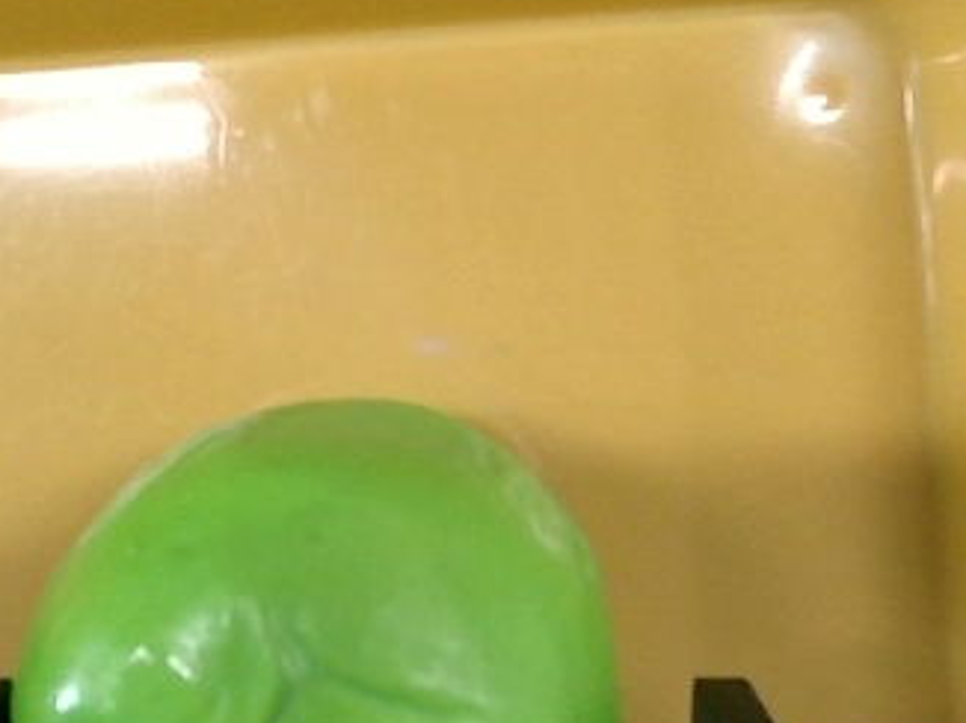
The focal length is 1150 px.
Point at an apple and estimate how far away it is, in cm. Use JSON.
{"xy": [318, 703], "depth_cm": 11.9}
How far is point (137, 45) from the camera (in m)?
0.185
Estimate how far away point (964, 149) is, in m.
0.176
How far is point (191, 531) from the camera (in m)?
0.127
